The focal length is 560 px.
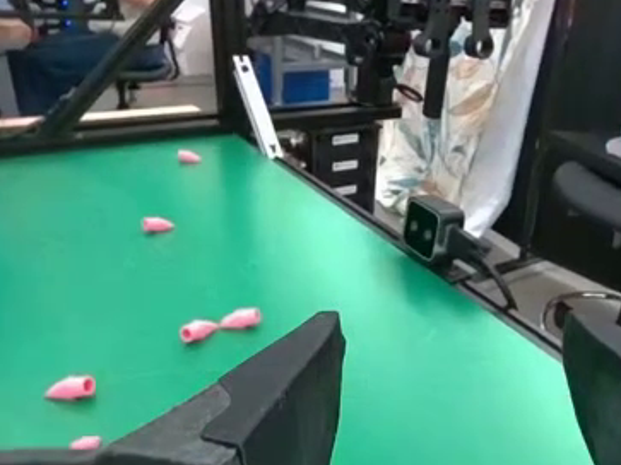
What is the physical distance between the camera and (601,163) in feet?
3.31

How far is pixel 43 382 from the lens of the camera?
13.25 inches

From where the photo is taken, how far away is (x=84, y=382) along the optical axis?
33.1cm

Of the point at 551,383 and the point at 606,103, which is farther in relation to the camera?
the point at 606,103

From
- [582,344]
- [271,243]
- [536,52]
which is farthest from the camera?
[536,52]

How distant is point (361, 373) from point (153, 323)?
0.15m

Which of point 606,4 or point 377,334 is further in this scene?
point 606,4

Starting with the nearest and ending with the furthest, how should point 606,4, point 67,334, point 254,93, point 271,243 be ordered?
point 67,334 → point 271,243 → point 254,93 → point 606,4

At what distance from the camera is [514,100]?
1738mm

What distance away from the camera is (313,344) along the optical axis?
89 millimetres

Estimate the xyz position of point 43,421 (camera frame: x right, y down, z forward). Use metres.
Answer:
(-0.137, 0.099, 0.311)

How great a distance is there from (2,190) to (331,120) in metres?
0.45

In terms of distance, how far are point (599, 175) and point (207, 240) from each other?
2.756 ft

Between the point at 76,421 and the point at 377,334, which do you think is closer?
the point at 76,421

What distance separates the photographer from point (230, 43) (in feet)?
2.38

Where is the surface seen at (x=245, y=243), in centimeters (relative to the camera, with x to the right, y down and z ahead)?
(-5.5, 1.0, 50.3)

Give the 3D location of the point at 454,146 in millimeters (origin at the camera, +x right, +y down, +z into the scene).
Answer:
(506, -304, 1900)

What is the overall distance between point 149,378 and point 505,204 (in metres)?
1.71

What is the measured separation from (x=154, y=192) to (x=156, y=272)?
17.2cm

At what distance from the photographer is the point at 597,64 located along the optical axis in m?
1.52

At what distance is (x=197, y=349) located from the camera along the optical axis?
0.36 m

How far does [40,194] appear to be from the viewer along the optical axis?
583 millimetres

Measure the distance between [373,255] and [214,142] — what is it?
0.36 metres
